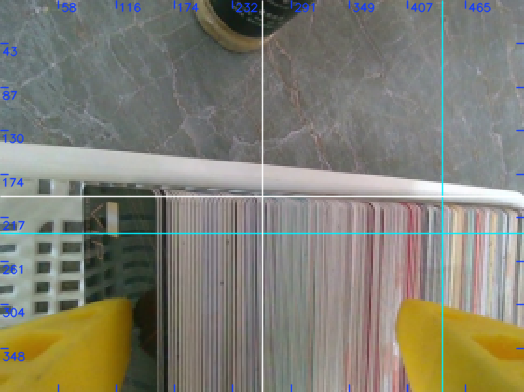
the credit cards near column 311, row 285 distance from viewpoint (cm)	10.2
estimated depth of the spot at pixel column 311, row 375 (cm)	10.3
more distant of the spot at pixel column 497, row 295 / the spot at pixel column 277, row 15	spot at pixel column 497, row 295
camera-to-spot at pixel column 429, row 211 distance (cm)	12.5
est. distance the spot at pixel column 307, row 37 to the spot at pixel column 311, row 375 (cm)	15.1
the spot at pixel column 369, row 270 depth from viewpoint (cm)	11.2
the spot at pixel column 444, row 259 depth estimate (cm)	13.0
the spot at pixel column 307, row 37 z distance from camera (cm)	16.2
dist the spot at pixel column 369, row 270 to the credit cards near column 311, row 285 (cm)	2.4
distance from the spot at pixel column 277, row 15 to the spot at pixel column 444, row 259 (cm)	11.5
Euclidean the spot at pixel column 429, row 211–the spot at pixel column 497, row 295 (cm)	6.4
